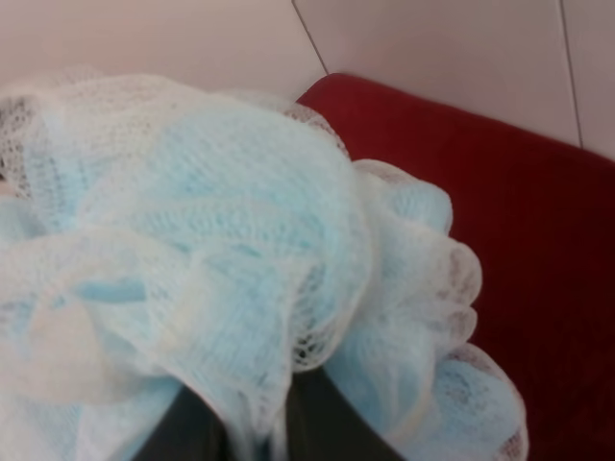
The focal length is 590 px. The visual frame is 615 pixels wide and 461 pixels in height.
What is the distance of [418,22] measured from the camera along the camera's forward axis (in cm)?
69.1

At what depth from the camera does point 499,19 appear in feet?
2.016
